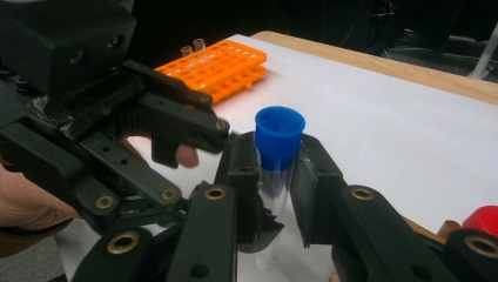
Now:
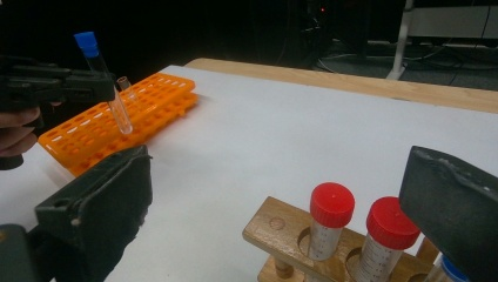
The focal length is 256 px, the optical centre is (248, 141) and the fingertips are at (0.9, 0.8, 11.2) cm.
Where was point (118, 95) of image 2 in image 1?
[191, 56]
